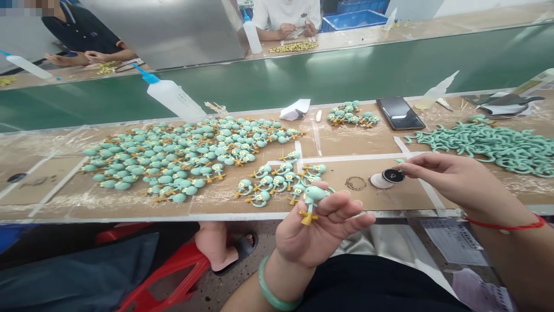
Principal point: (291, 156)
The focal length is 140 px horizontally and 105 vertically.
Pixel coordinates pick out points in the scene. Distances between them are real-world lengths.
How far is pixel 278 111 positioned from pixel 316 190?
0.40 m

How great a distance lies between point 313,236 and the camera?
169mm

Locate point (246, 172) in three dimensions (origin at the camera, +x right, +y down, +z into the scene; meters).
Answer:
(-0.110, 0.054, 0.339)

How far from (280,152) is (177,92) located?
13.90 inches

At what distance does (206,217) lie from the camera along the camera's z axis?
0.29m

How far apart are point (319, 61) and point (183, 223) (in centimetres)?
179.7

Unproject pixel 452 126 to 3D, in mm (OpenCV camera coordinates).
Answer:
(416, -98, 352)

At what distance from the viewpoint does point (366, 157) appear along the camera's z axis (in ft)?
1.05

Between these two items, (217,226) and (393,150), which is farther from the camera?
(217,226)

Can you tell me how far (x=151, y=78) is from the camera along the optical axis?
1.063 ft

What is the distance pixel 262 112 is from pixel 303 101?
15.0cm

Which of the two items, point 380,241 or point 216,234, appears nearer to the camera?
point 380,241

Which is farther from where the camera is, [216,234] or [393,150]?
[216,234]

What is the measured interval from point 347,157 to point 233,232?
0.82 m

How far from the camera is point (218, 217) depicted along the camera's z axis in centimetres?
28.3

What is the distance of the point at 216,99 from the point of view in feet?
3.46

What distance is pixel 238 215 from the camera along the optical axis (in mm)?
283

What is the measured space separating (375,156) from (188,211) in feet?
1.47

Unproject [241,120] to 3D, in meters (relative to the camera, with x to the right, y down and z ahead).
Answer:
(-0.155, -0.145, 0.424)

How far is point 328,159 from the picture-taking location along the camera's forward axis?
1.092 feet

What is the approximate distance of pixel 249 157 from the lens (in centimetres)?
34.3
